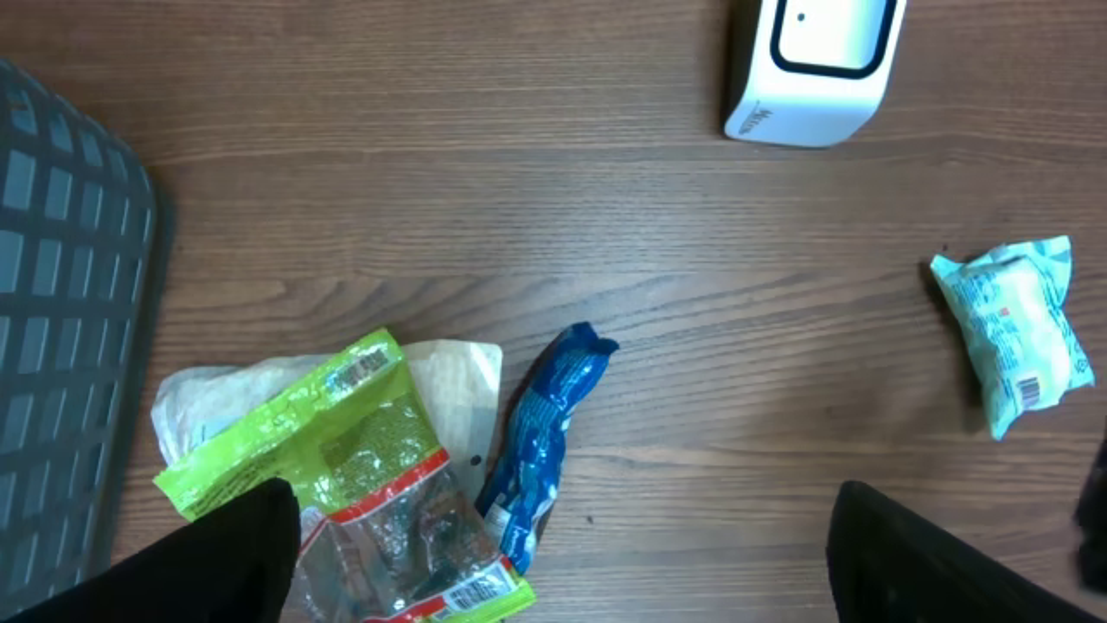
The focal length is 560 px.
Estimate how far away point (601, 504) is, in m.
0.390
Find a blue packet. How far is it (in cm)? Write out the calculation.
Pixel: (543, 433)
Opposite edges: (498, 541), (586, 323)
Size in pixels = sqrt((586 - 498)^2 + (541 - 323)^2) = 235 px
True size ≈ 15.0 cm
Depth = focal length * true size / size in pixels = 560 * 15.0 / 235 = 35.7 cm
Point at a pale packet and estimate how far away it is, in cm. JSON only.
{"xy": [454, 385], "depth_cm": 37.5}
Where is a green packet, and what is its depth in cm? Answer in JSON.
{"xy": [329, 442], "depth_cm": 31.6}
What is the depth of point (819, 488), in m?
0.400
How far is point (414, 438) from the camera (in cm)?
32.9
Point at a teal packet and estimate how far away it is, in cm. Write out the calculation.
Pixel: (1017, 333)
Opposite edges: (998, 247), (1028, 410)
Size in pixels = sqrt((1028 - 998)^2 + (410 - 247)^2) = 166 px
True size ≈ 11.4 cm
Depth = focal length * true size / size in pixels = 560 * 11.4 / 166 = 38.5 cm
